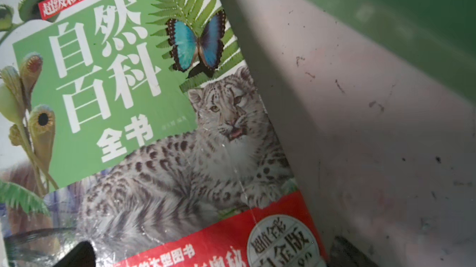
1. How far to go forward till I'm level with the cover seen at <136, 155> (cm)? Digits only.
5.7
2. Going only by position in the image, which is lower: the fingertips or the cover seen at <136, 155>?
the fingertips
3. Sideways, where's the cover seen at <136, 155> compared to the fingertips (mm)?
left by 41
